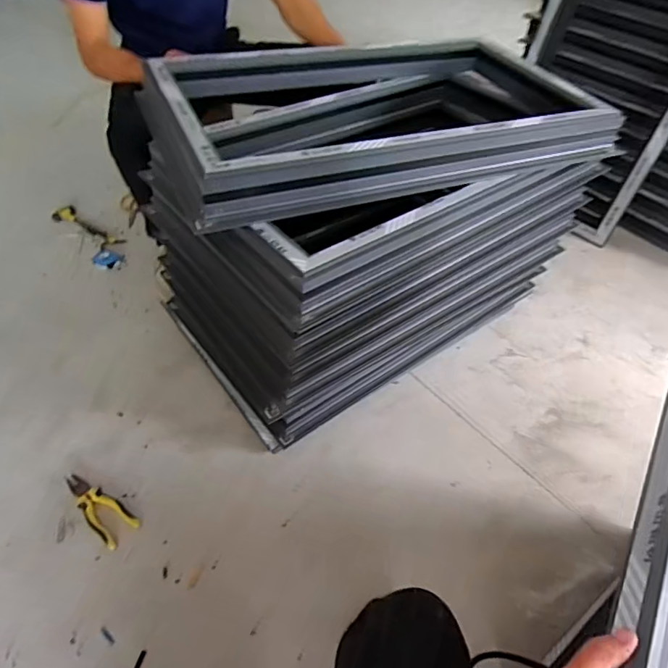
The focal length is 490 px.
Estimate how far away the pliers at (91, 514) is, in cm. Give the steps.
Edges: (66, 477), (139, 527)
Real size across the line of sight ≈ 17.9 cm
Size in pixels = √((139 - 66)² + (527 - 477)²) = 88 px
Depth = focal length × real size / size in pixels = 490 × 17.9 / 88 = 99.7 cm
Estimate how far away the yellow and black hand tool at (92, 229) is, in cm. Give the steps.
Edges: (56, 209), (122, 244)
Real size across the line of sight ≈ 24.3 cm
Size in pixels = √((122 - 56)² + (244 - 209)²) = 75 px
Depth = focal length × real size / size in pixels = 490 × 24.3 / 75 = 158.8 cm
